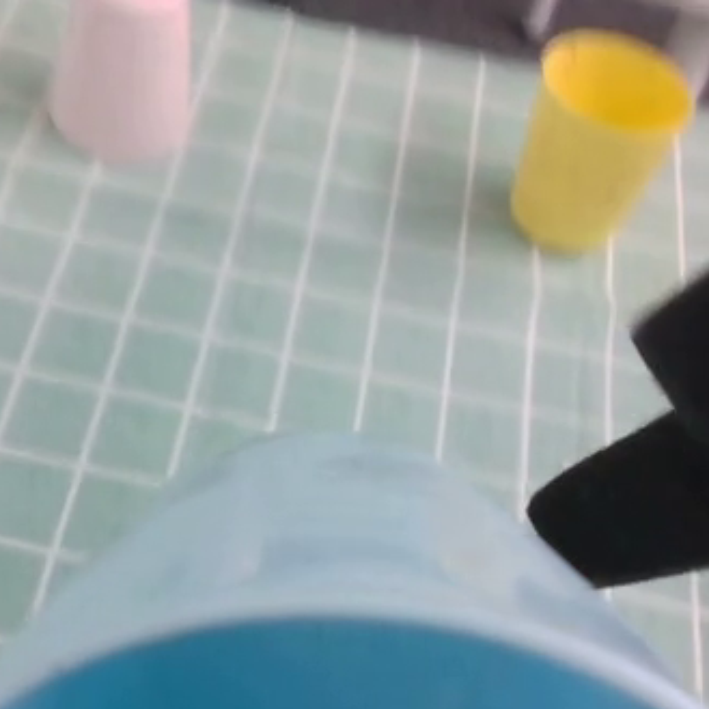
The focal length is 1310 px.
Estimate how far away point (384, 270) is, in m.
0.69
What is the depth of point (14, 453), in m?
0.57
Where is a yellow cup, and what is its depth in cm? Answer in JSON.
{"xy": [598, 134], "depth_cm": 65.7}
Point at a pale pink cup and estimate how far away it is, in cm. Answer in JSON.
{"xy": [126, 76], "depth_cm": 67.6}
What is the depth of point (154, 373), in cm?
61.6
